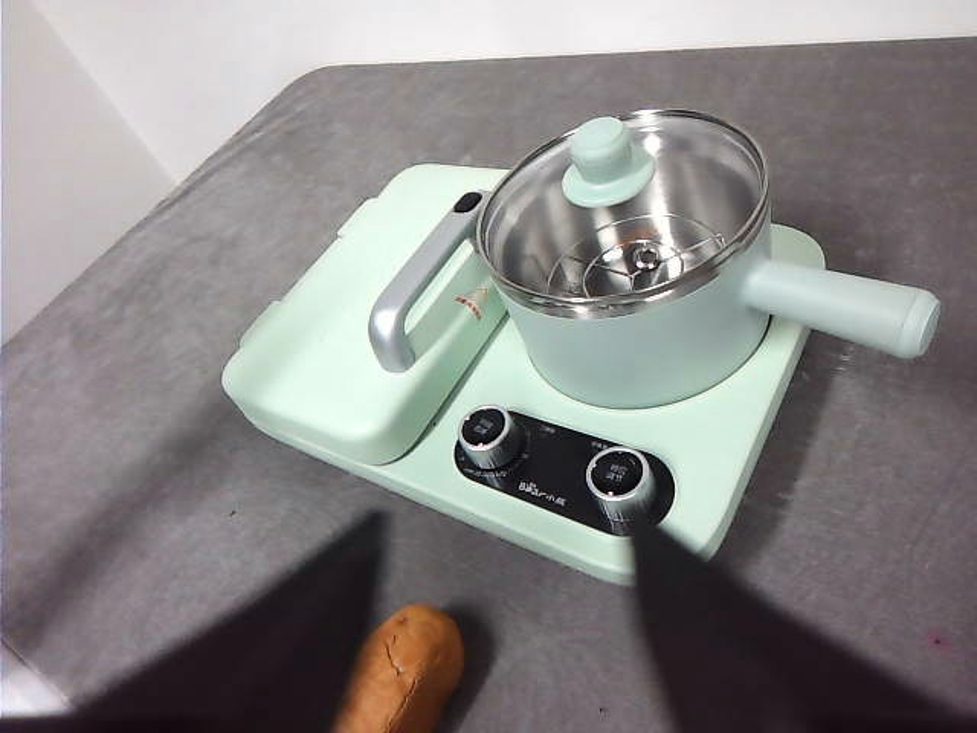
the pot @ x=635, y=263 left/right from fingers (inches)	right by 3
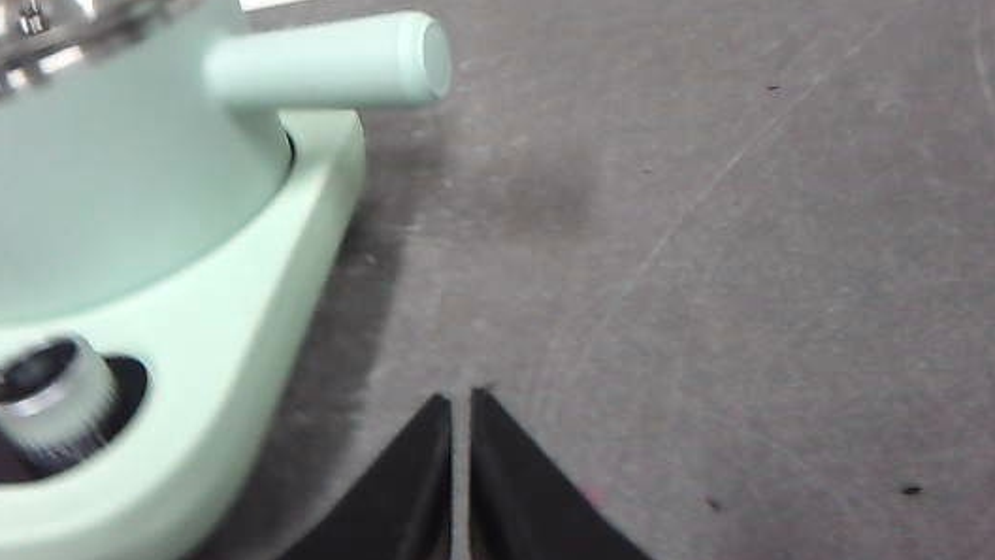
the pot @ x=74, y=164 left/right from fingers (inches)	left by 5
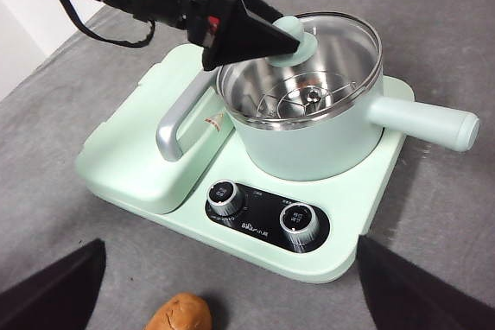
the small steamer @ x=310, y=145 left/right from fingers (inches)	right by 3
